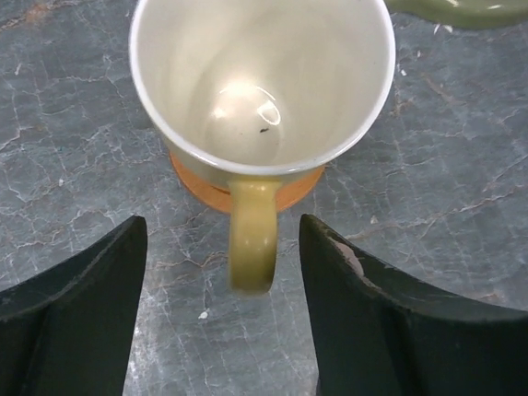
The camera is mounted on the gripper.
How far does the arm still need to advance before the fingertips are even with the yellow mug near [262, 45]?
61 mm
Determine whether the yellow mug near [262, 45] is positioned to the right of the gripper in the frame.
Yes
